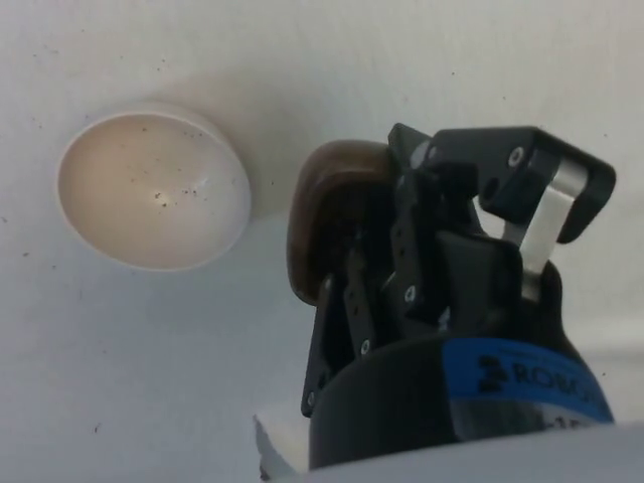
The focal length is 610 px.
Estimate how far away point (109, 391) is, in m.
0.572
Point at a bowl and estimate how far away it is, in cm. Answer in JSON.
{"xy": [154, 185], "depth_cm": 43.8}
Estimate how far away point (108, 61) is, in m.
0.387
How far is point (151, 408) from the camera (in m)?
0.591
